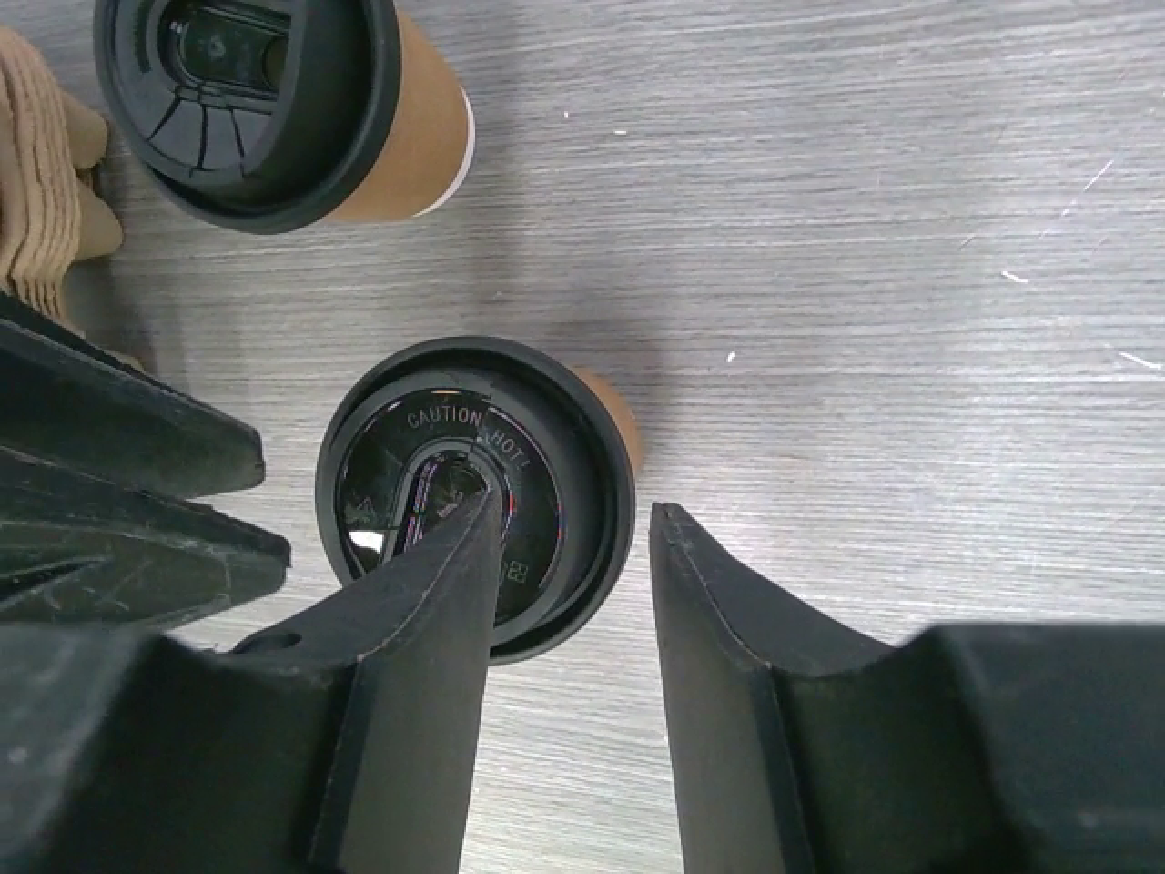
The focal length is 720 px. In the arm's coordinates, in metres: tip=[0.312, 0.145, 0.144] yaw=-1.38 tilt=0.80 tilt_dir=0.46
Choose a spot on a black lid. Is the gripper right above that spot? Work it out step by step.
Black lid: pixel (257, 104)
Where the gripper would land: (608, 494)
Offset right in the picture: about -0.089 m
Offset up in the picture: about 0.098 m
Picture right, in the arm's axes = (cos(yaw), sin(yaw)) = (cos(-1.38), sin(-1.38)) = (0.190, -0.982)
Picture up, in the arm's axes = (-sin(yaw), cos(yaw)) = (0.982, 0.190)
Move = offset right * picture right + offset up * picture up = -0.089 * (0.190, -0.982) + 0.098 * (0.982, 0.190) = (0.079, 0.106) m
Target = tip + move = (0.312, 0.145) + (0.079, 0.106) = (0.391, 0.251) m
Length of the move = sqrt(0.079^2 + 0.106^2) = 0.132 m
Lined up (within 0.02 m)? 0.132 >= 0.02, so no
